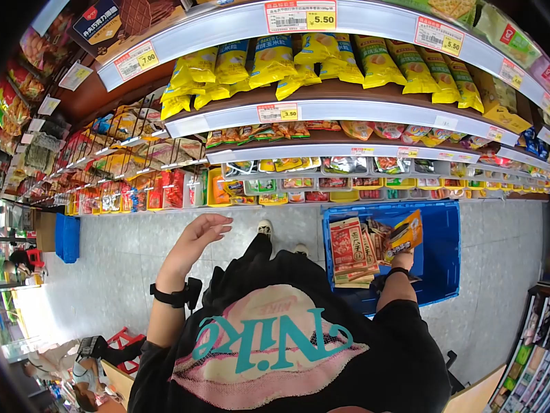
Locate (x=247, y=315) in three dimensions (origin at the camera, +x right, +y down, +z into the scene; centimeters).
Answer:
(-4.4, 16.2, 28.4)

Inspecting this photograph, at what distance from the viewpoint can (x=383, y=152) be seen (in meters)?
0.511

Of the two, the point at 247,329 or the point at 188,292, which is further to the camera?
the point at 188,292

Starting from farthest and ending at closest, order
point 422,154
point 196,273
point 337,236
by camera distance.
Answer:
point 196,273 → point 337,236 → point 422,154

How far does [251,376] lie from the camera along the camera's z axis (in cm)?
18.5

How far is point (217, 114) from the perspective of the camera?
1.155 ft

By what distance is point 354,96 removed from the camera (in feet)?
1.048

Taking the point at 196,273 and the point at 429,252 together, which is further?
the point at 196,273

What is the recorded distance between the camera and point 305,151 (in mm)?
532

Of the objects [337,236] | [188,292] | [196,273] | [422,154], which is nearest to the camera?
[188,292]

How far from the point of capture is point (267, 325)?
0.866ft

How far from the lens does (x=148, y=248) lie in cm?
158.8

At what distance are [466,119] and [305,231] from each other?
1.197 metres

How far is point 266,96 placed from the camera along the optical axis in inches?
13.06

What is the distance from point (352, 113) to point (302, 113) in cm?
9.3

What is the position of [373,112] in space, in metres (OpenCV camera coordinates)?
(0.179, -0.176, 0.333)

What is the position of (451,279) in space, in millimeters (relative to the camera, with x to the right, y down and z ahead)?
(743, 307, 617)

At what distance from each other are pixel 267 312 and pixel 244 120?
12.99 inches

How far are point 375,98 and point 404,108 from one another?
6.3 cm

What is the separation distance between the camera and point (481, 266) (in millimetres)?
1082

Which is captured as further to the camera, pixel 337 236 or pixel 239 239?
pixel 239 239

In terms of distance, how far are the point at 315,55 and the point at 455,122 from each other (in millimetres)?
322

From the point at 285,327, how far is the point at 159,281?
250 mm
